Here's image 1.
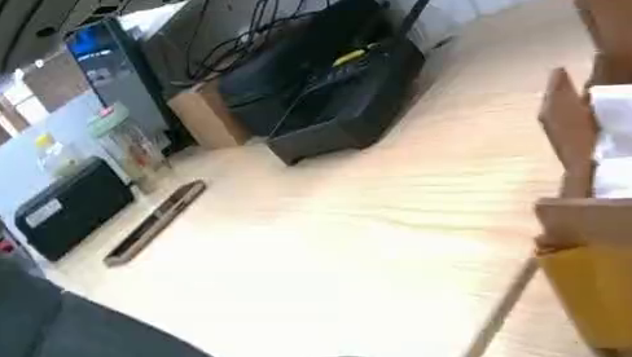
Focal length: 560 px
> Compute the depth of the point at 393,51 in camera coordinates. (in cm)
57.1 cm.
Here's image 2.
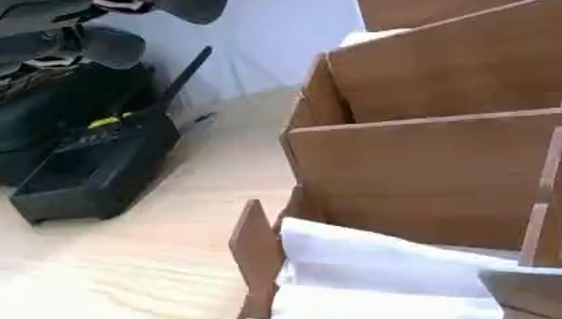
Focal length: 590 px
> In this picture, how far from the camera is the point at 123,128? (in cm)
61.2 cm.
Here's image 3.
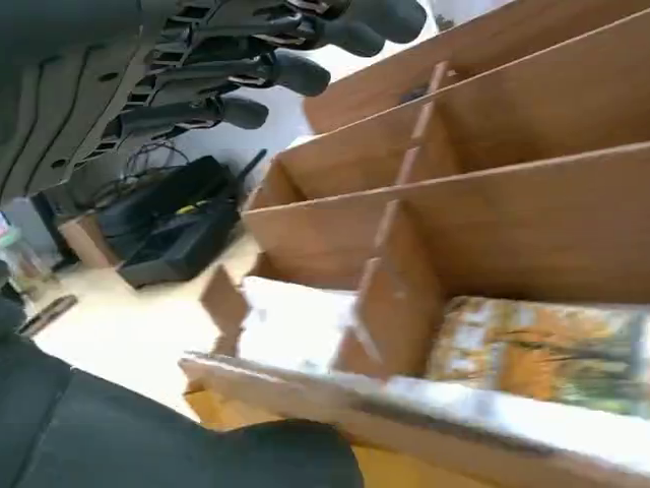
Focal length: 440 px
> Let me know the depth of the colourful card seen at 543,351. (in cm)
13.8 cm.
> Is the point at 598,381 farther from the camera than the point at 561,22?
No.
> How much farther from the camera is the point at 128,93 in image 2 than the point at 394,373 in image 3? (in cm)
60.1 cm.
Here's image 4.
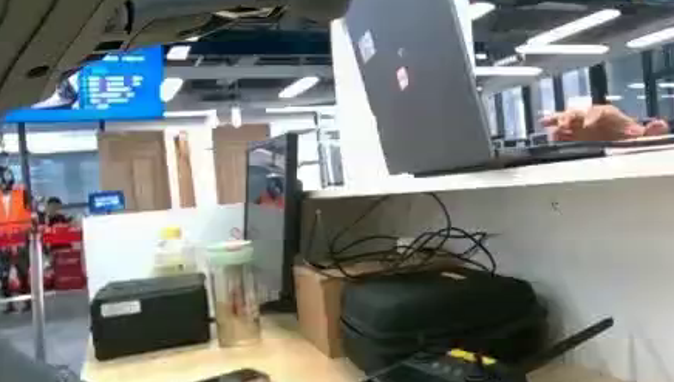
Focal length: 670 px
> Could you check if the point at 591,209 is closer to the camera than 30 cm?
No.
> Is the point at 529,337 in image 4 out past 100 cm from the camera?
No.
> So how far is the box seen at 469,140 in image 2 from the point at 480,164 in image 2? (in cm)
0.9 cm.
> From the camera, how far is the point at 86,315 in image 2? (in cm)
38.5 cm.
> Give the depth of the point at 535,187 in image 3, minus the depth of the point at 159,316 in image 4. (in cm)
-105.4 cm.
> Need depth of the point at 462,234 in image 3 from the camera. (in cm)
15.7 cm.
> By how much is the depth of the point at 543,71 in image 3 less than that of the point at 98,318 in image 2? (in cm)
21.8 cm.
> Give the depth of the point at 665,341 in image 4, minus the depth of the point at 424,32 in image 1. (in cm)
-12.9 cm.
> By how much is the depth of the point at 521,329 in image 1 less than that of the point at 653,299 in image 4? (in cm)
42.9 cm.
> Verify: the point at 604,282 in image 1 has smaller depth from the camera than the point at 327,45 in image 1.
Yes.
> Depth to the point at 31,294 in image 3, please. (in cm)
99.2 cm.
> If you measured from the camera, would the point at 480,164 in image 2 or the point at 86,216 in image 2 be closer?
The point at 480,164 in image 2.
